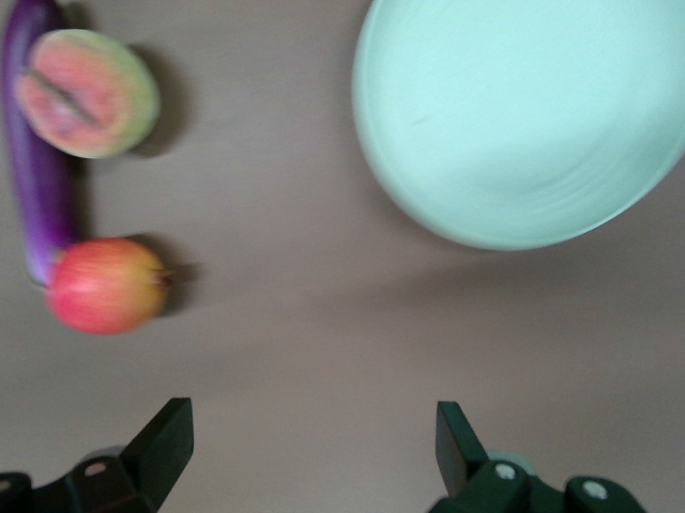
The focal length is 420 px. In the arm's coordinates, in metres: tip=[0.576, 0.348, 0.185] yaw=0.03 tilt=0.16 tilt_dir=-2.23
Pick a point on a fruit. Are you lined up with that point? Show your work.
Fruit: pixel (87, 93)
Where the gripper would land: (353, 275)
Gap right in the image: about -0.165 m
Gap up in the image: about 0.138 m
Image right, in the arm's axes = (cos(yaw), sin(yaw)) = (cos(0.03), sin(0.03)) = (1.000, 0.030)
Image up, in the arm's axes = (-sin(yaw), cos(yaw)) = (-0.030, 1.000)
Move = gap right * image right + gap up * image up = -0.165 * (1.000, 0.030) + 0.138 * (-0.030, 1.000) = (-0.169, 0.133) m
Target = tip + move = (0.576, 0.348) + (-0.169, 0.133) = (0.407, 0.481) m
Distance to move = sqrt((-0.169)^2 + 0.133^2) = 0.215 m
Lined up (within 0.02 m)? 0.215 >= 0.02, so no
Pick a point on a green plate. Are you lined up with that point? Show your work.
Green plate: pixel (517, 120)
Where the gripper would land: (353, 275)
Gap right in the image: about 0.121 m
Gap up in the image: about 0.122 m
Image right, in the arm's axes = (cos(yaw), sin(yaw)) = (cos(0.03), sin(0.03)) = (1.000, 0.030)
Image up, in the arm's axes = (-sin(yaw), cos(yaw)) = (-0.030, 1.000)
Move = gap right * image right + gap up * image up = 0.121 * (1.000, 0.030) + 0.122 * (-0.030, 1.000) = (0.117, 0.126) m
Target = tip + move = (0.576, 0.348) + (0.117, 0.126) = (0.693, 0.474) m
Distance to move = sqrt(0.117^2 + 0.126^2) = 0.172 m
Lined up (within 0.02 m)? 0.172 >= 0.02, so no
